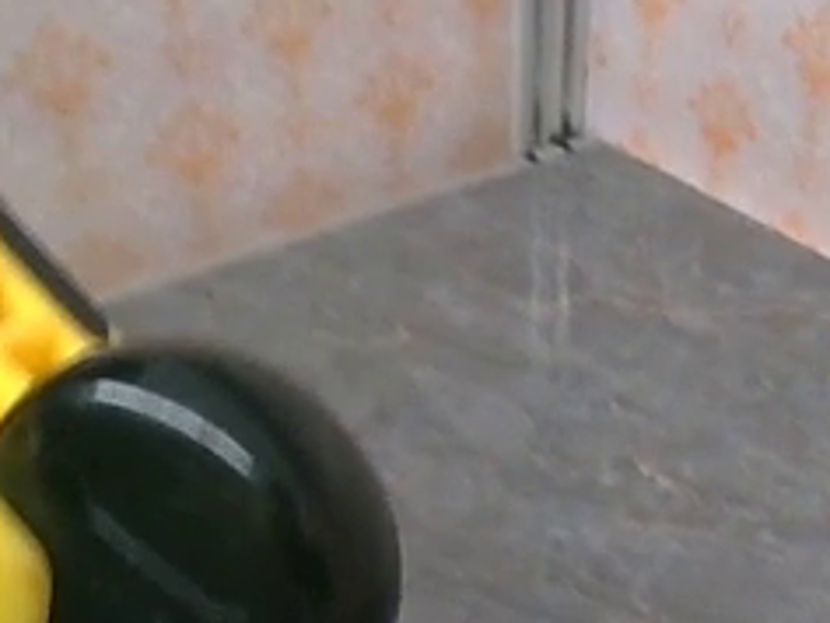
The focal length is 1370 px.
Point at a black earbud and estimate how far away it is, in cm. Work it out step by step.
Pixel: (204, 509)
Edge pixels: (54, 582), (390, 512)
Span in the image = √((390 − 54)² + (582 − 512)²) = 343 px
Actual span ≈ 3.6 cm
Depth = focal length × actual span / span in the image = 1370 × 3.6 / 343 = 14.4 cm
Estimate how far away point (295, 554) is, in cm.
14.1
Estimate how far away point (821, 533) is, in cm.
58.2
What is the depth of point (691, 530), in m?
0.582
